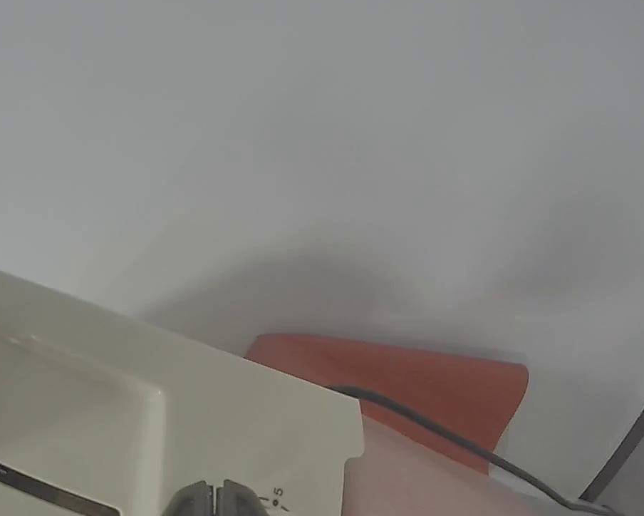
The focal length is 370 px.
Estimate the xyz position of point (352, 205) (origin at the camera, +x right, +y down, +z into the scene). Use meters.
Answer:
(0.022, -0.037, 0.268)

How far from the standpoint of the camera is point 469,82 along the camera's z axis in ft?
0.90

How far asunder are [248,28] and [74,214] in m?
0.17

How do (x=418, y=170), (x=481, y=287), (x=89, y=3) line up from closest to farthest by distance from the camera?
(x=89, y=3), (x=418, y=170), (x=481, y=287)

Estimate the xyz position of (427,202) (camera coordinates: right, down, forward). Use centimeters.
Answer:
(7.9, -4.2, 28.6)

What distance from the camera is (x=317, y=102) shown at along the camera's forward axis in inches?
9.55

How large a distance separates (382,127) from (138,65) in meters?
0.17

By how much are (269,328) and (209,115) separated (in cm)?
15.6

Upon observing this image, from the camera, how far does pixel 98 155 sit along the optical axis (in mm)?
203

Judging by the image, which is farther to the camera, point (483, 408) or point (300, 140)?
point (483, 408)

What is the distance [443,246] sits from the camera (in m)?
0.30

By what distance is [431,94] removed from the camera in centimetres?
26.6

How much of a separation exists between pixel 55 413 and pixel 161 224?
0.17 metres

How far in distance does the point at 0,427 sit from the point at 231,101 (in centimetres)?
21.7

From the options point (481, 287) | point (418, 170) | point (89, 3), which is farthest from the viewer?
point (481, 287)

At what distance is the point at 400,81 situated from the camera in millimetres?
257

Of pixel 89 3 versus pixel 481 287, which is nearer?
pixel 89 3

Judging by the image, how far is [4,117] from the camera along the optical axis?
0.17 metres

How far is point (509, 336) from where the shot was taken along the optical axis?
0.35 m

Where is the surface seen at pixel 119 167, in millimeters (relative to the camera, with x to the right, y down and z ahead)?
(-125, -61, 210)

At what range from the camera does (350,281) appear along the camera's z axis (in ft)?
0.93

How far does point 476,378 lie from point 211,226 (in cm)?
25.4

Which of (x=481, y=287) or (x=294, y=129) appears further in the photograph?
(x=481, y=287)
